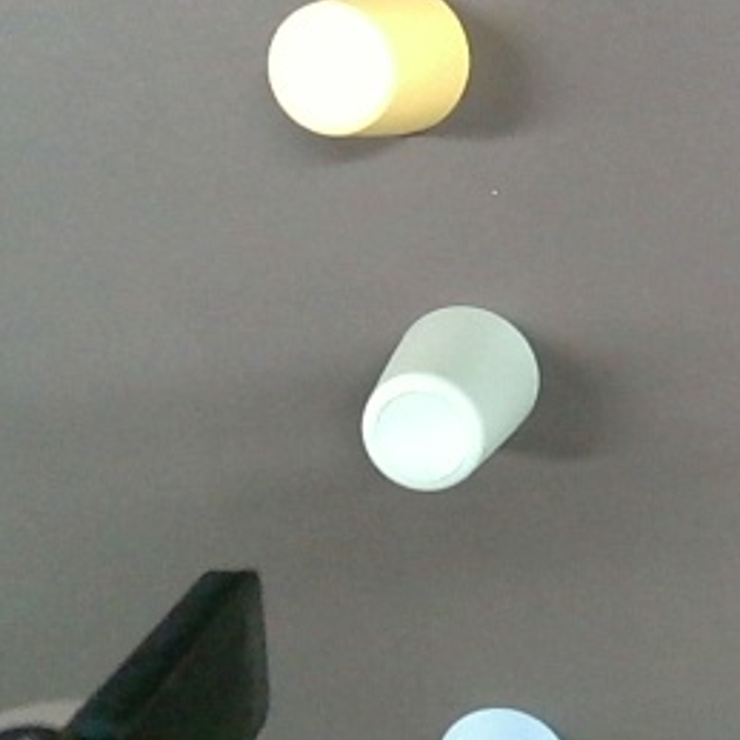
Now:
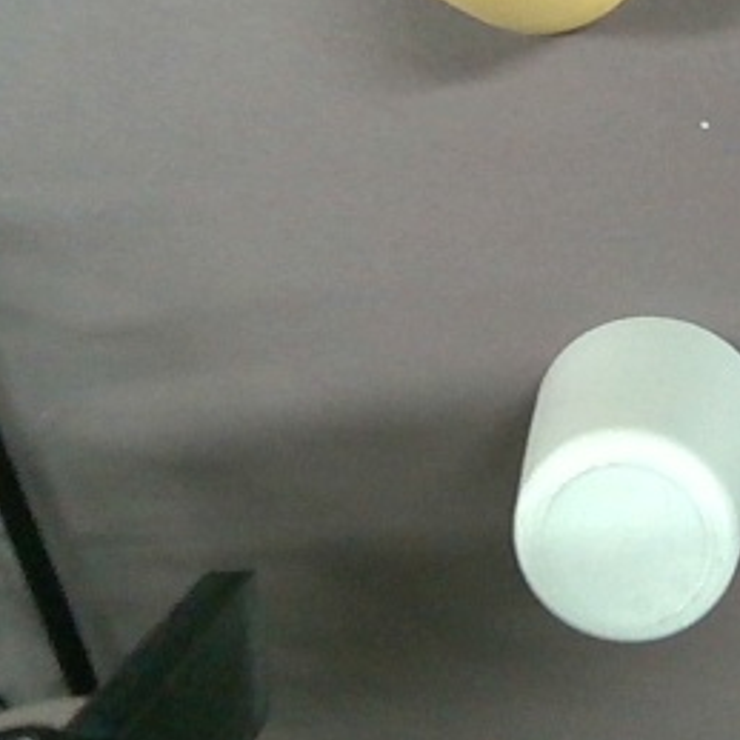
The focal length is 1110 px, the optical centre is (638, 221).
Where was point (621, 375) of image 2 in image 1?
[435, 342]
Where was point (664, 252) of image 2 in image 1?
[474, 268]
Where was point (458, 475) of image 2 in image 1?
[350, 400]
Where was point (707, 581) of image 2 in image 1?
[465, 460]
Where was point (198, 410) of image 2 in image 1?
[191, 356]
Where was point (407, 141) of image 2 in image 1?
[319, 196]
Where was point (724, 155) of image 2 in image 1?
[509, 211]
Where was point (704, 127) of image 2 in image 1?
[497, 194]
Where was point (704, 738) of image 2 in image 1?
[501, 567]
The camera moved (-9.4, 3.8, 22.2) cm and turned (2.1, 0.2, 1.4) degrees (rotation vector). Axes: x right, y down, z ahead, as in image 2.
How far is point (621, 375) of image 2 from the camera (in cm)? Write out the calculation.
Same point in image 1: (435, 342)
Lens distortion: small
Without the rotation = (435, 342) rotated by (-2.1, -0.2, -1.4) degrees = (434, 388)
Parallax in x = 434 − 621 = -187 px
Pixels from centre = 434 − 638 = -204 px
Depth = (focal length × move right − pixels from centre × move ahead) ÷ parallax = (1110 × (-9.4) − (-204) × 22.2) ÷ (-187) = (-10434 − (-4528.8)) ÷ (-187) = -5905.2 ÷ (-187) = 31.6 cm
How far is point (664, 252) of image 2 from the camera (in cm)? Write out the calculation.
Same point in image 1: (474, 268)
Lens distortion: small
Without the rotation = (474, 268) rotated by (-2.1, -0.2, -1.4) degrees = (471, 313)
Parallax in x = 471 − 664 = -193 px
Pixels from centre = 471 − 638 = -167 px
Depth = (focal length × move right − pixels from centre × move ahead) ÷ parallax = (1110 × (-9.4) − (-167) × 22.2) ÷ (-193) = (-10434 − (-3707.4)) ÷ (-193) = -6726.6 ÷ (-193) = 34.9 cm
